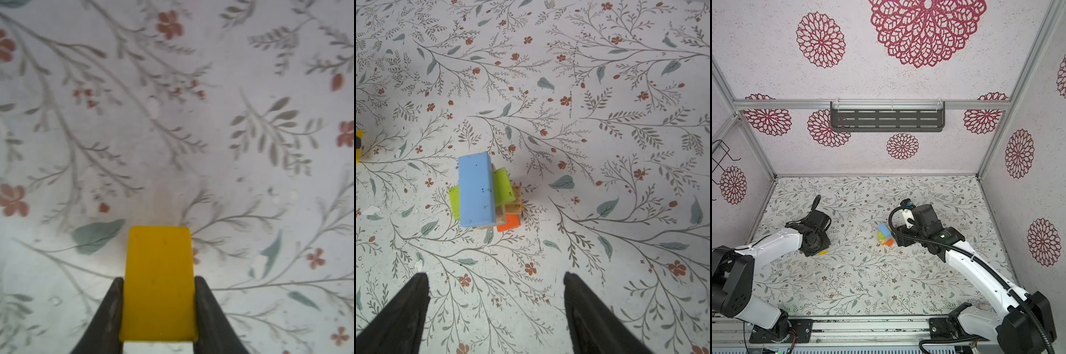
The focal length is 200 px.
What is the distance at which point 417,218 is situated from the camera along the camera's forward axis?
278 millimetres

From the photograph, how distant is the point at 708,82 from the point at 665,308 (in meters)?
0.29

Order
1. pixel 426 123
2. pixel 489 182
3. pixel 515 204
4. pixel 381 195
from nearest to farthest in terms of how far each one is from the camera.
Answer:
pixel 489 182 → pixel 515 204 → pixel 381 195 → pixel 426 123

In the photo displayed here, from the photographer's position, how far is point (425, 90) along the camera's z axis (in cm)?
34.5

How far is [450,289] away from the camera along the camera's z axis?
252 mm

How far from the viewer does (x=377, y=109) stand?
1.107 ft

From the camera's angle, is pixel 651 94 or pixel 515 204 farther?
pixel 651 94

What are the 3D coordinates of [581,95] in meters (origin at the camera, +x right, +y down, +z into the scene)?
(0.072, -0.121, 0.328)

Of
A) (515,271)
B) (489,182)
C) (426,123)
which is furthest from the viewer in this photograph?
(426,123)

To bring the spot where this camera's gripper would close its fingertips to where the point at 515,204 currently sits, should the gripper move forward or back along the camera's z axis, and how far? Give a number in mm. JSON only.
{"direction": "forward", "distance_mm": 129}

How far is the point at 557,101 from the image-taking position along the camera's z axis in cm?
32.6

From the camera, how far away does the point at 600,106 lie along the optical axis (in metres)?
0.32

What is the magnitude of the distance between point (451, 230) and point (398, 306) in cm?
22.3

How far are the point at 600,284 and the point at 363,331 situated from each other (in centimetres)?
24.9

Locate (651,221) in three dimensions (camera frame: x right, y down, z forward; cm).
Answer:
(14.0, 5.1, 27.4)

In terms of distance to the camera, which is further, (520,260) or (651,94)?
(651,94)

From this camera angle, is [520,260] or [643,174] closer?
[520,260]

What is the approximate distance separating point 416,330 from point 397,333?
0.02m

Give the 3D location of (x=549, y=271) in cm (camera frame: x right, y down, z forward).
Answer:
(1.8, 11.0, 25.8)

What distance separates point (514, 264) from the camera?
260 mm

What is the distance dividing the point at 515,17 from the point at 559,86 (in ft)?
0.59

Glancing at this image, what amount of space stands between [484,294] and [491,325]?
0.03 m

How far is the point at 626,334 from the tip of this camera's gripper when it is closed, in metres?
0.05

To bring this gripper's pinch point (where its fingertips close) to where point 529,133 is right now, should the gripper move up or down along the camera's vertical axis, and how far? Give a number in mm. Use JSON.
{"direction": "up", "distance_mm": 112}

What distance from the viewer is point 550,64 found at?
34.6cm

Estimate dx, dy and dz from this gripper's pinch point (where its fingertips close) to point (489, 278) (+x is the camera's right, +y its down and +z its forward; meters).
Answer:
(-0.039, 0.076, 0.162)

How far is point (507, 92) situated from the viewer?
0.34 metres
